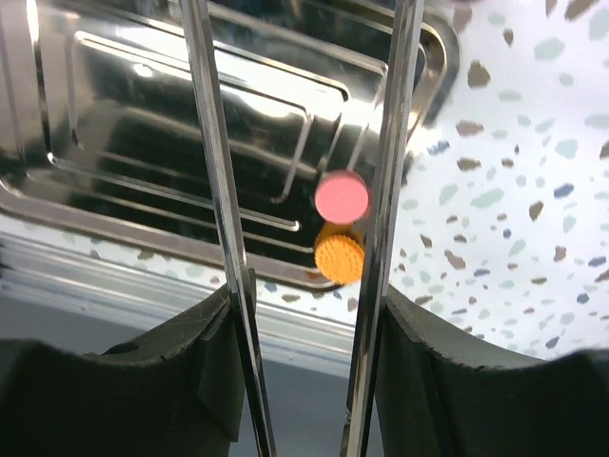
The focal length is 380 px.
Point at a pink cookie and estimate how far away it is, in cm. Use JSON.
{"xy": [341, 195], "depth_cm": 31.3}
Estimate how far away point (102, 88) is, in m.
0.272
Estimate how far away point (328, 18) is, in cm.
24.3
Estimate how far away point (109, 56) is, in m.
0.259
